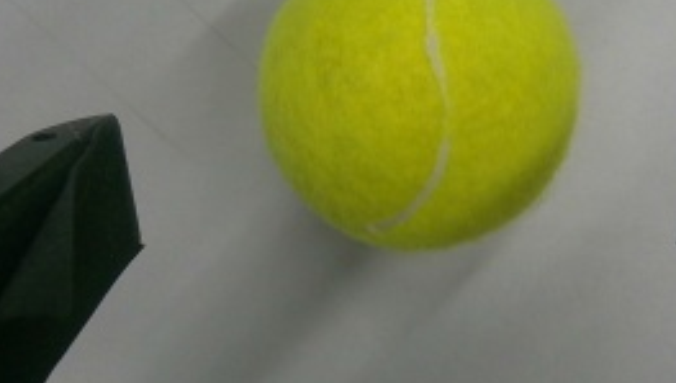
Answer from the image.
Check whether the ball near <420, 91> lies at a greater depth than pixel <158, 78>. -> no
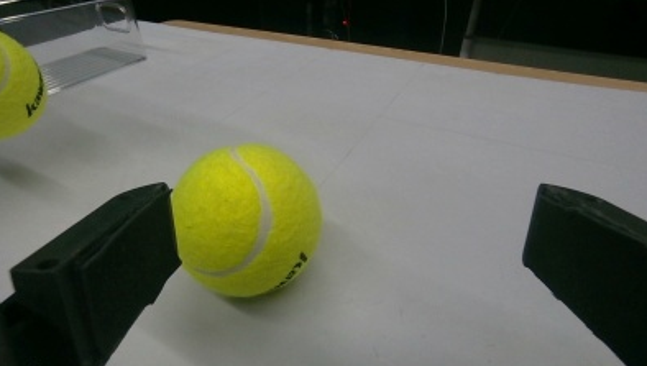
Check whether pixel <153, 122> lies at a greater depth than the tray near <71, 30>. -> no
